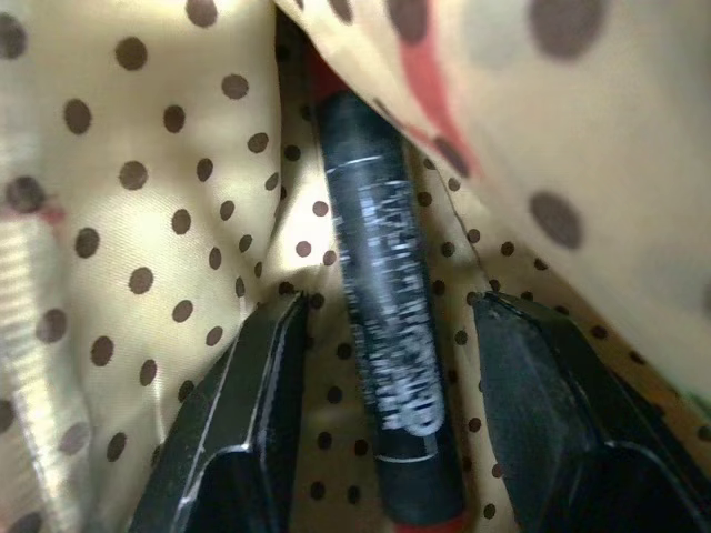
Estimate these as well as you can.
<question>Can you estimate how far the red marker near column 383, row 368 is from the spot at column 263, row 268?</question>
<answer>About 1.3 inches, straight-line.</answer>
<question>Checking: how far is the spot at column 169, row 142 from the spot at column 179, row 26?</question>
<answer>approx 0.7 inches</answer>
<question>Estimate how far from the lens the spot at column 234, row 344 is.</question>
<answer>Approximately 3.1 inches.</answer>
